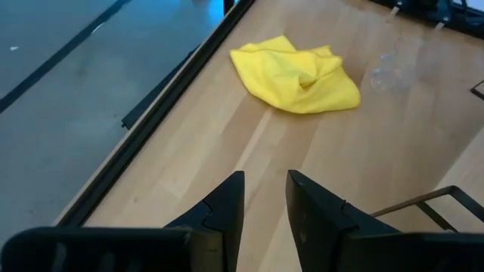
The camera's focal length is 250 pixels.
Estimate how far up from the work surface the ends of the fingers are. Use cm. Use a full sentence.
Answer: The fingertips are 26.3 cm off the work surface.
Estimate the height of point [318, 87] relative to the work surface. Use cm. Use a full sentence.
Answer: Measured up from the work surface, point [318, 87] is at 1.8 cm.
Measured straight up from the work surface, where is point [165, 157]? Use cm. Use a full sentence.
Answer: Point [165, 157] is 0.0 cm above the work surface.
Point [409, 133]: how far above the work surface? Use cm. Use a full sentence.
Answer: Relative to the work surface, the height of point [409, 133] is 0.0 cm.
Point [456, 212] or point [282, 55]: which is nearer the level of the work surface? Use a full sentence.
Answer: The one that's lower is point [282, 55].
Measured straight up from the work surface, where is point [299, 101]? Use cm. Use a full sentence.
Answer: Measured up from the work surface, point [299, 101] is at 3.6 cm.
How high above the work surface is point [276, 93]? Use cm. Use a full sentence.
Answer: Point [276, 93] is 3.2 cm above the work surface.
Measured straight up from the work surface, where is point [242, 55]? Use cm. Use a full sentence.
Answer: Relative to the work surface, the height of point [242, 55] is 1.6 cm.
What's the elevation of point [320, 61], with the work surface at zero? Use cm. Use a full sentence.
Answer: Relative to the work surface, the height of point [320, 61] is 2.2 cm.
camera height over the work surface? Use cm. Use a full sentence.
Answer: The lens's height over the work surface is 36.8 cm.
